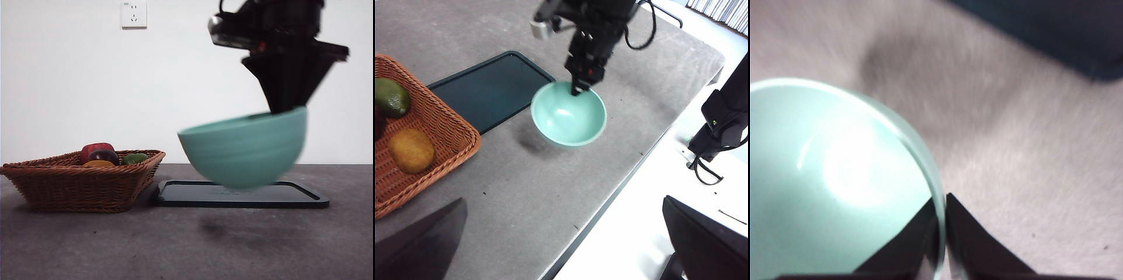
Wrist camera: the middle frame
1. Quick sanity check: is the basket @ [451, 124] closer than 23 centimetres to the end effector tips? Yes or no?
No
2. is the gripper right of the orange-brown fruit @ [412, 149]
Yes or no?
Yes
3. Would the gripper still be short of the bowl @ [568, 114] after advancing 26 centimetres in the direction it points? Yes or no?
Yes
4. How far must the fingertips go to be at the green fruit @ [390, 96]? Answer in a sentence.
Distance from the claw tips to the green fruit @ [390, 96] is estimated at 44.1 centimetres.
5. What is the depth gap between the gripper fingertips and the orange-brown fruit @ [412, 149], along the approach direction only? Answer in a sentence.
The along-axis distance from the fingertips to the orange-brown fruit @ [412, 149] works out to 25.9 centimetres.
